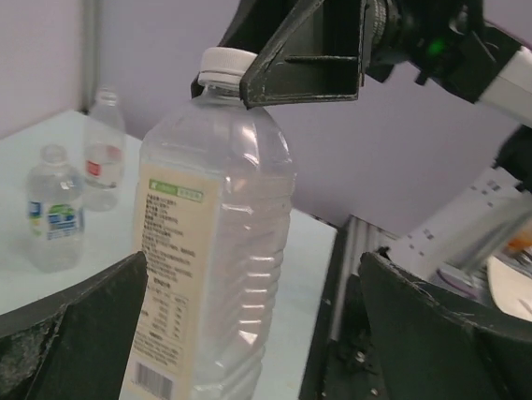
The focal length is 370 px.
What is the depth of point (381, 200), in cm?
85.5
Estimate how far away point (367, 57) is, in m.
0.23
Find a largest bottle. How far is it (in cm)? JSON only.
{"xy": [217, 171], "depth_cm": 17.7}
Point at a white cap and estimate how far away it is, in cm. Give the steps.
Pixel: (225, 66)
Edge pixels: (226, 84), (227, 48)
Apparent size = sqrt((227 - 226)**2 + (84 - 48)**2) = 36 px
Actual size ~ 2.0 cm
Distance = focal length * actual size / apparent size = 370 * 2.0 / 36 = 20.6 cm
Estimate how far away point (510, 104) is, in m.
0.35
